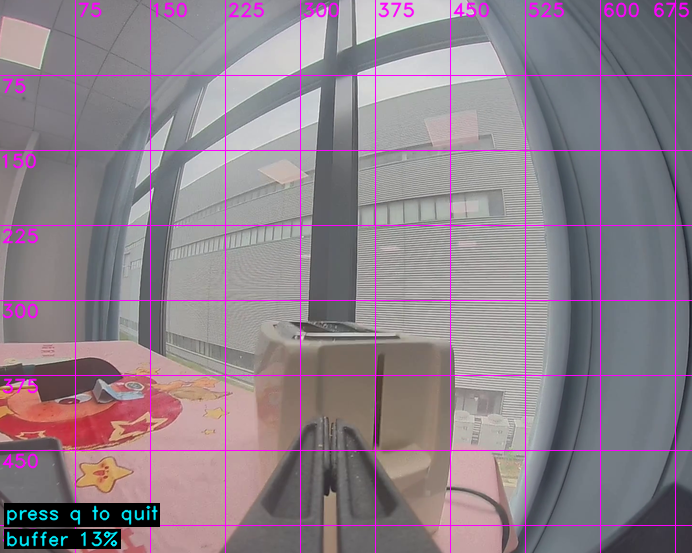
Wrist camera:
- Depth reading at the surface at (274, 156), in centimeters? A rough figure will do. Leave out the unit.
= 108
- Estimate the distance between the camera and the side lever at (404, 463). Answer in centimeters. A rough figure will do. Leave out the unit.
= 12
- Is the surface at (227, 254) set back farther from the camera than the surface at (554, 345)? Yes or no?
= yes
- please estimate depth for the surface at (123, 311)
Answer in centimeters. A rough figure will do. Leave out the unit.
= 173
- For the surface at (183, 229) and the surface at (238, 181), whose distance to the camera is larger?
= surface at (183, 229)
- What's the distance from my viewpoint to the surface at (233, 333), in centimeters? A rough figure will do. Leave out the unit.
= 105
